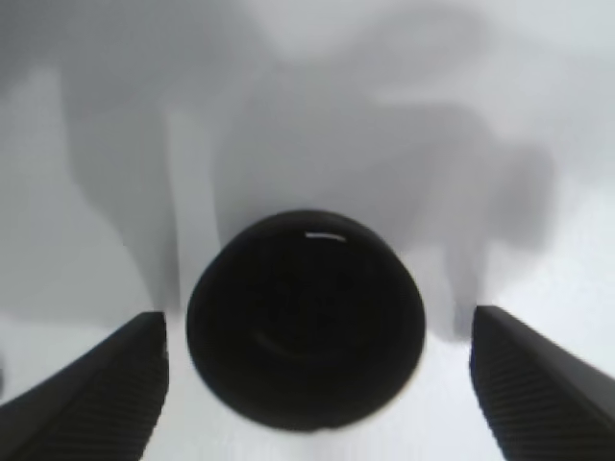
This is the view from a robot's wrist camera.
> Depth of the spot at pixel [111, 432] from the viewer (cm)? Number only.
9.1
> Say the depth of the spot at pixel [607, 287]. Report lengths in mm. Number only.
142
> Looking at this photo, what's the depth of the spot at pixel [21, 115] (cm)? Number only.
13.3
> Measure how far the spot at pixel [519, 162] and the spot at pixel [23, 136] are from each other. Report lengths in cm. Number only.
13.7
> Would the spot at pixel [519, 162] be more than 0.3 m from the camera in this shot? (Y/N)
N
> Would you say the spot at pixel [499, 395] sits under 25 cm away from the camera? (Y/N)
Y
